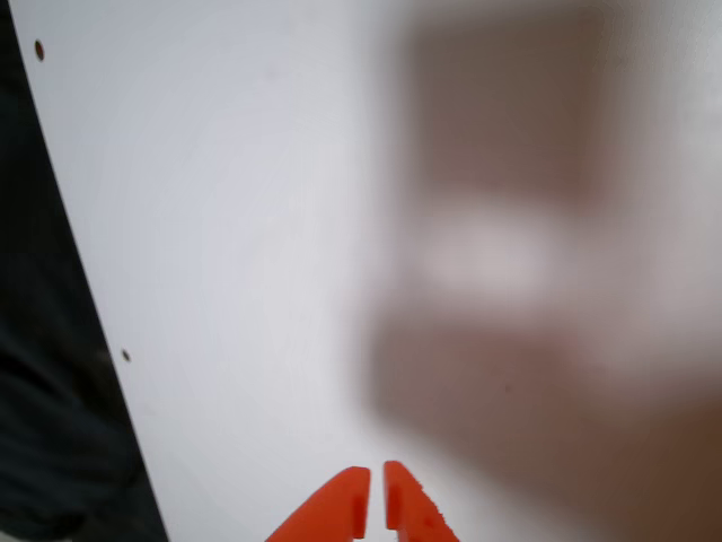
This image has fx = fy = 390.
From where this photo was taken, how far away is the point at x=528, y=84 in meters? Leave out the unit. Answer: 0.092
From where this photo was taken, how far away is the point at x=516, y=356 in meters? Leave out the unit. Answer: 0.117
From where this photo was taken, how far away is the point at x=602, y=162 in meters? Leave out the unit. Answer: 0.090
From where this photo was taken, how far away is the point at x=619, y=259 in meters? Leave out the unit. Answer: 0.094
From where this photo was taken, how far away is the point at x=491, y=142 in meters? Leave out the unit. Answer: 0.100
From where this photo was taken, how far away is the point at x=522, y=125 in meters? Leave out the unit. Answer: 0.095
How far from the point at x=516, y=356 is the point at x=491, y=142 in meters? Leave out the unit. Answer: 0.061
